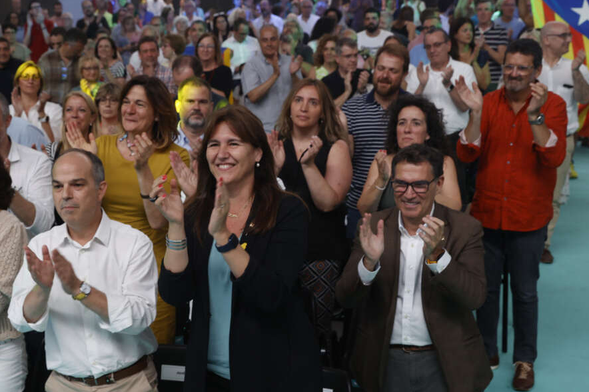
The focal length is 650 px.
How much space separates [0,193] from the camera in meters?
2.57

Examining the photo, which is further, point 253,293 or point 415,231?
point 415,231

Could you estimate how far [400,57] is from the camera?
3757mm

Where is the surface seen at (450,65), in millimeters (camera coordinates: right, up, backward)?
(1067, 889, -4451)

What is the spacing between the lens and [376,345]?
244 centimetres

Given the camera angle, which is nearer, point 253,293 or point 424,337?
point 253,293

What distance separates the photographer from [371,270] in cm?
231

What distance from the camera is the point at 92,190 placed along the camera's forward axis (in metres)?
2.22

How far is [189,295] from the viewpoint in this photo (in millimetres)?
2020

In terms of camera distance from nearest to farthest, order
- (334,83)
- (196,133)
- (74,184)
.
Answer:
(74,184), (196,133), (334,83)

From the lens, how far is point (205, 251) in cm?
204

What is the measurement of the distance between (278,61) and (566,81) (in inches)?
92.9

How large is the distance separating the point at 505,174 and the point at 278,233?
1.70 meters

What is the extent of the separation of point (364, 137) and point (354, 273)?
1463mm

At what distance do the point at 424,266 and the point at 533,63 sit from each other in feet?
4.43

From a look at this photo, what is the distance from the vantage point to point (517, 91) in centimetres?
320

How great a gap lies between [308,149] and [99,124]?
1.72 metres

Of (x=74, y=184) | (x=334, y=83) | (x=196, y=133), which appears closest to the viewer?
(x=74, y=184)

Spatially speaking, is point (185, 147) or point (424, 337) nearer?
point (424, 337)

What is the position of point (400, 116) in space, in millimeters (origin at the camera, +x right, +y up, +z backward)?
(522, 391, -3206)

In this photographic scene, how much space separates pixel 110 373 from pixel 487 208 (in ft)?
6.75

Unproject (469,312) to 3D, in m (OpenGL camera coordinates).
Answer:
(0.65, -0.43, -2.43)

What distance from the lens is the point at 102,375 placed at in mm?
2137
